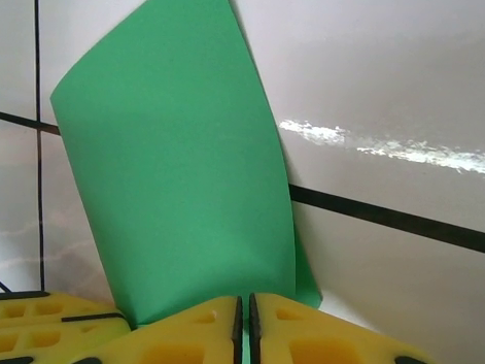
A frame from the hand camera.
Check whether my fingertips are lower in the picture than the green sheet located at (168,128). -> yep
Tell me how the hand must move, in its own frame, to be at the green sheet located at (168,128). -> 24 mm to the left, 26 mm up and 51 mm forward
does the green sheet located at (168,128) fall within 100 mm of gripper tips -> yep
